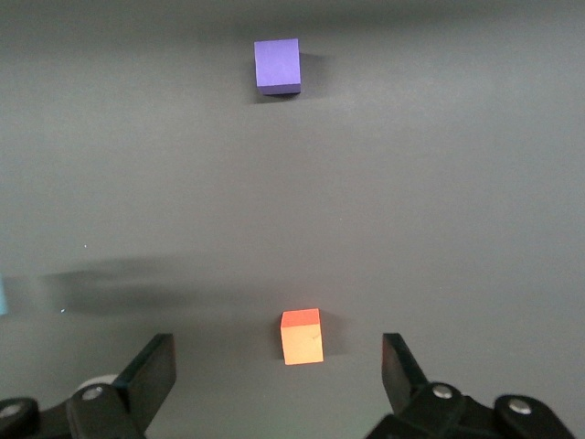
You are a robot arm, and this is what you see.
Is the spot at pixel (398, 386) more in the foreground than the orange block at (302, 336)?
yes
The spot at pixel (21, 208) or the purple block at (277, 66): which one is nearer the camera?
the purple block at (277, 66)
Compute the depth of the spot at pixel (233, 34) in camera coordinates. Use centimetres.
approx. 53.3 centimetres
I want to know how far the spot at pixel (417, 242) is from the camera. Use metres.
approx. 0.570 metres
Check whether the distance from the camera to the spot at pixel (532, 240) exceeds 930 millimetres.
no
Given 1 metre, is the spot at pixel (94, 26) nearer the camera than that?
yes
